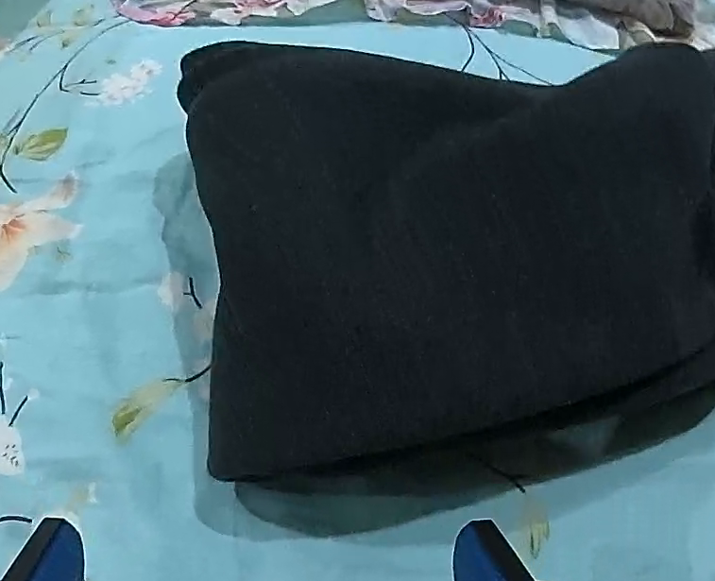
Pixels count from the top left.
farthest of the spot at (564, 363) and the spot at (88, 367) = The spot at (88, 367).
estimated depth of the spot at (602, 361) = 6.2 inches.
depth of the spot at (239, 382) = 6.1 inches.
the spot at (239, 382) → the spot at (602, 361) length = 4.1 inches.
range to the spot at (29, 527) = 6.0 inches.
